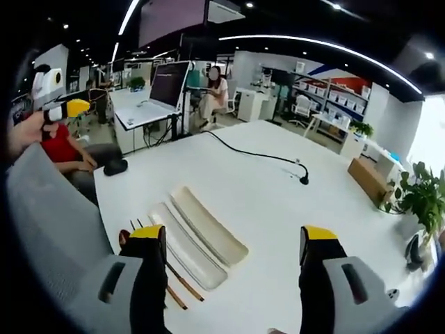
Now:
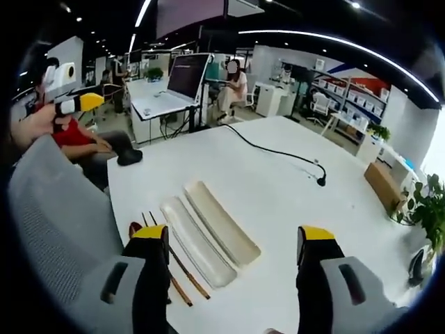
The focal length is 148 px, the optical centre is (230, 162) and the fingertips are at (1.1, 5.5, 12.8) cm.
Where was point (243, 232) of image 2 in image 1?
[229, 233]
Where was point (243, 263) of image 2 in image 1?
[232, 263]
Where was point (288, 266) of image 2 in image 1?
[278, 263]
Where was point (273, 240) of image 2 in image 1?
[260, 239]
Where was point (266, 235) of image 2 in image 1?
[253, 234]
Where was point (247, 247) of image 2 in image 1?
[236, 247]
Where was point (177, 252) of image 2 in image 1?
[167, 257]
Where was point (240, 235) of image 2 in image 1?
[227, 236]
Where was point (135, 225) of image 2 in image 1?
[125, 233]
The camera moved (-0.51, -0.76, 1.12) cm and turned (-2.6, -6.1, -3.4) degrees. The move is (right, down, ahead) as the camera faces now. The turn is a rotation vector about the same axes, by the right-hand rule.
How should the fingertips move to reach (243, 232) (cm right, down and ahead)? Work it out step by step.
Same point in image 1: (229, 233)
Lens distortion: small
With the camera's turn undone = (229, 233) rotated by (2.6, 6.1, 3.4) degrees = (241, 225)
Disparity in y = 225 − 232 = -7 px, too small to triangulate
Estimated depth ≈ 28.1 cm
Right of the camera ≈ 2.7 cm
Down from the camera ≈ 14.6 cm
Offset = (right, down, depth) − fingertips = (2.7, 14.6, 28.1) − (1.1, 5.5, 12.8) = (1.6, 9.1, 15.3) cm
Between the fingers? no
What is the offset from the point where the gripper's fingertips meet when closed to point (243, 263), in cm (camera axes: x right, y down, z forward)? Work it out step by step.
Same point in image 1: (232, 263)
Lens distortion: too large to triangulate
Estimated depth ≈ 23.5 cm
Right of the camera ≈ 2.6 cm
Down from the camera ≈ 19.4 cm
Offset = (right, down, depth) − fingertips = (2.6, 19.4, 23.5) − (1.1, 5.5, 12.8) = (1.5, 13.9, 10.7) cm
Between the fingers? no
